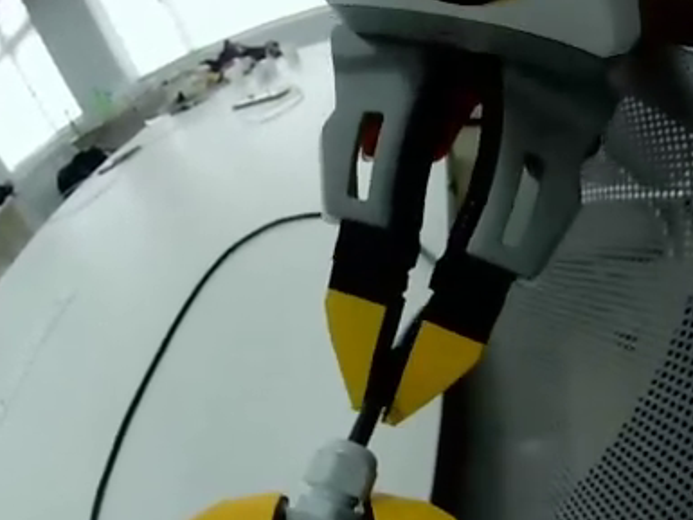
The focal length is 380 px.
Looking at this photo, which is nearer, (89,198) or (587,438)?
(587,438)

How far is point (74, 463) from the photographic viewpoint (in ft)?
0.869

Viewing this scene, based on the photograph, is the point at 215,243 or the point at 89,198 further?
the point at 89,198

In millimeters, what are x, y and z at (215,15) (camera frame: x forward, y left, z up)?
(1913, 759, 1561)

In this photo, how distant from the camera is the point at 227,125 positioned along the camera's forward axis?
0.894 metres

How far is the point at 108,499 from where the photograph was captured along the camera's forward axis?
0.757 ft

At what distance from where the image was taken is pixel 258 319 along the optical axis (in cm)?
34.5

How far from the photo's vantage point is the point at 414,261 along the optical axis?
11.4 centimetres

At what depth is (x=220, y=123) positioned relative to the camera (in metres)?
0.936

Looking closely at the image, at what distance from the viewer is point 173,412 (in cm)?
28.7

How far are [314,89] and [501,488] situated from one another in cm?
94.7

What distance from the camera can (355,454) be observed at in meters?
0.095

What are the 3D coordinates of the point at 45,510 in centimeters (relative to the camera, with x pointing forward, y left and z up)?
(22.6, 30.0, -23.5)

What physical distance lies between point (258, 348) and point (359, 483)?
9.57 inches

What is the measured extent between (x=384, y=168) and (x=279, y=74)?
1.302m

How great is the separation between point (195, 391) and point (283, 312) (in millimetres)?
108

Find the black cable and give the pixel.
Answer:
(375,414)

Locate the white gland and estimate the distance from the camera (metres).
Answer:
(333, 483), 0.088 metres

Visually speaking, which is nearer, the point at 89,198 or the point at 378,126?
the point at 378,126
